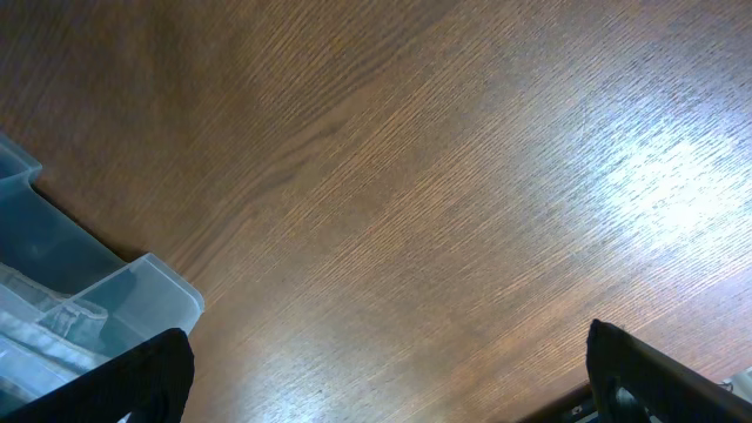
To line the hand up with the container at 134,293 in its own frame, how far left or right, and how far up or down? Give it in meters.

left by 0.201 meters, down by 0.124 meters

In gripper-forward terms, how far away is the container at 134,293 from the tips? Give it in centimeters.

18.6 centimeters

